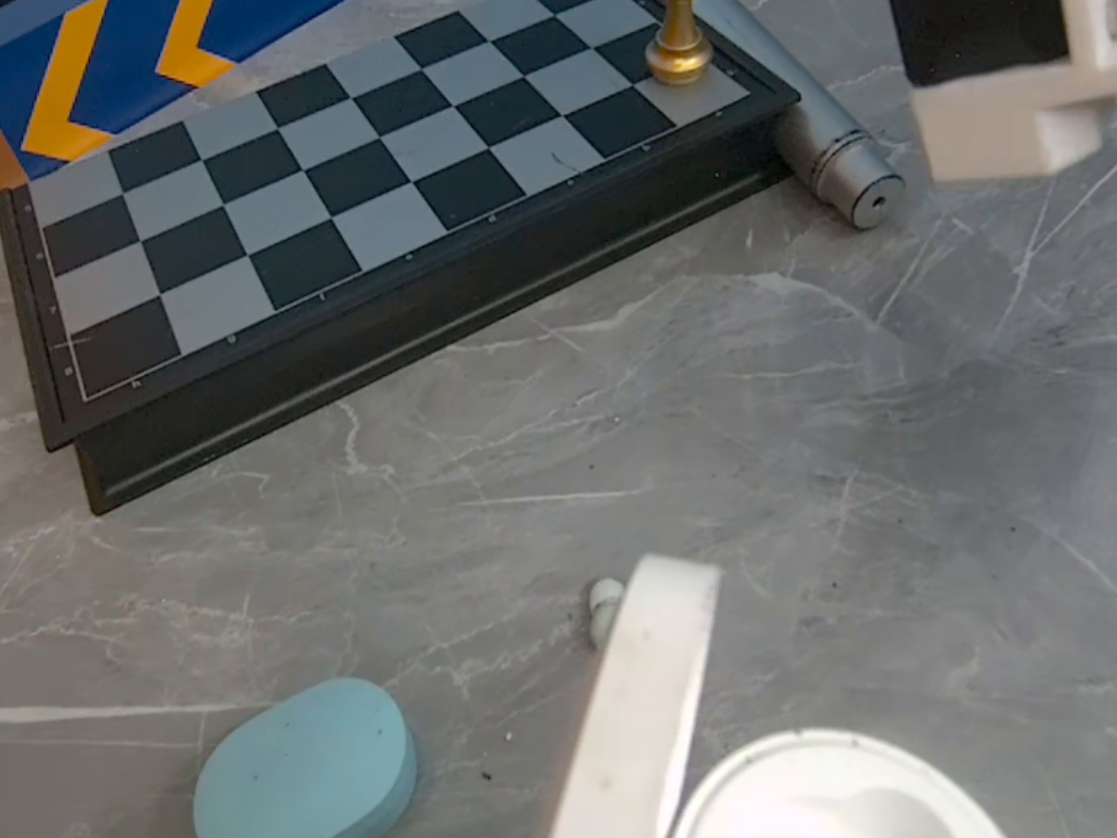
Prompt: How long do you think the chessboard at pixel (x=292, y=240) is?
A. 0.72 m
B. 0.17 m
C. 0.45 m
D. 0.28 m
Response: D.

Prompt: depth of the chessboard at pixel (x=292, y=240)
A. 0.39 m
B. 0.21 m
Response: A.

